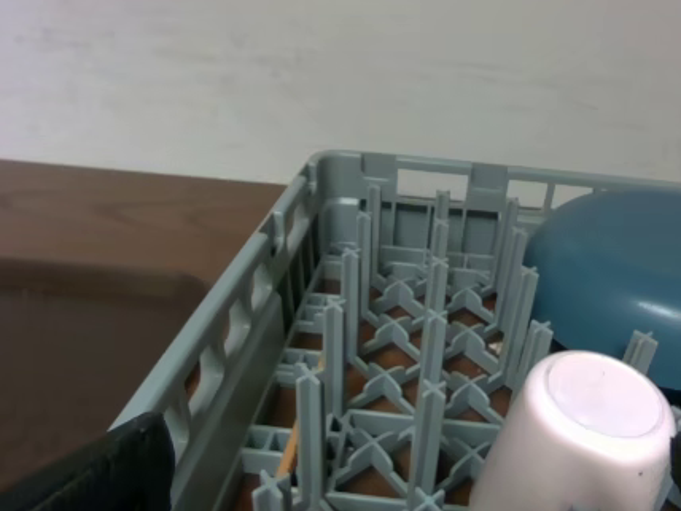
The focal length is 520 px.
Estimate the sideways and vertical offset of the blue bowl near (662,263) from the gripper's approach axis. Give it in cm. 15 right; 6 down
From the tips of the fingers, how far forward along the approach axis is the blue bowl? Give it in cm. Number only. 21
